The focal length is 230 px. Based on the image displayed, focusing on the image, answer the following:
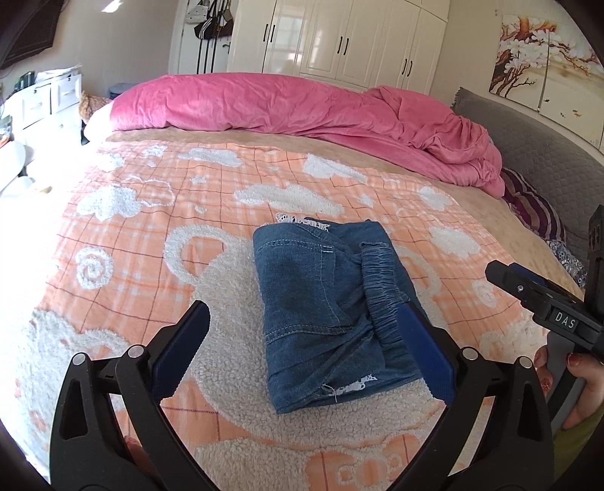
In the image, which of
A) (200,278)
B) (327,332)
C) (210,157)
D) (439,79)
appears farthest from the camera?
(439,79)

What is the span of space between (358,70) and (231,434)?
9.361ft

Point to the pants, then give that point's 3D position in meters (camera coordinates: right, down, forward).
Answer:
[332, 302], at (0.027, 0.053, 0.197)

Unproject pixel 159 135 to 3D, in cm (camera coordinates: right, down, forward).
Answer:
(-42.1, -31.4, 54.4)

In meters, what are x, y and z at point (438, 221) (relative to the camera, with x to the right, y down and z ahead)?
(0.290, -0.042, 0.432)

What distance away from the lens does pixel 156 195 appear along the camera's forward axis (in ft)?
1.05

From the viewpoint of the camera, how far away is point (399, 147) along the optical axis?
0.68m

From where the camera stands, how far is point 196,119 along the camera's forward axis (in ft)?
1.94

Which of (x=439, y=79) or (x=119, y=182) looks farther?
(x=439, y=79)

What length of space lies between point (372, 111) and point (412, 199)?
419mm

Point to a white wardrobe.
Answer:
(351, 38)

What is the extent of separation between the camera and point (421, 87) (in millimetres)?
2083

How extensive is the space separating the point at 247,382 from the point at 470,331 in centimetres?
27.9

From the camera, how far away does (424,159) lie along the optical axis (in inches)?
26.86

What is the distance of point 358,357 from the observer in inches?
5.73

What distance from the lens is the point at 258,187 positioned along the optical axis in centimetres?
39.7

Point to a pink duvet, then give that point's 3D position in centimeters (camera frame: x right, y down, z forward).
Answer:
(294, 109), at (-2.2, -41.9, 66.0)

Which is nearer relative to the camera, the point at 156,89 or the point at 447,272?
the point at 447,272

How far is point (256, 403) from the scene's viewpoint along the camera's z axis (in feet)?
0.49

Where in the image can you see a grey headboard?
[536,150]

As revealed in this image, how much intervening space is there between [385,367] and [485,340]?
18.6cm

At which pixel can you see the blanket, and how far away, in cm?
[159,233], 26.1 cm
